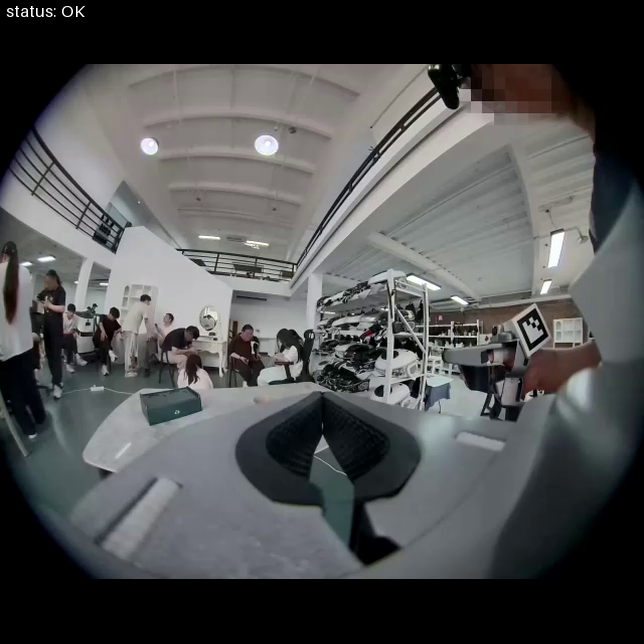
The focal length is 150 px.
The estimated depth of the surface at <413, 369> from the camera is 4.4 feet.
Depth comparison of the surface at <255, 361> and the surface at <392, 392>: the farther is the surface at <255, 361>.
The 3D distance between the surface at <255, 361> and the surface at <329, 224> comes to 8.5 feet.
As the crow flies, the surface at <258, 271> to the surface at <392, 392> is 18.9 feet.
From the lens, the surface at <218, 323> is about 10.9 feet away.
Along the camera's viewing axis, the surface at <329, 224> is 7.4 feet out.
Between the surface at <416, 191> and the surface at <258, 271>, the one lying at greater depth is the surface at <258, 271>.
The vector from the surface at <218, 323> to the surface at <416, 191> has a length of 14.1 feet.
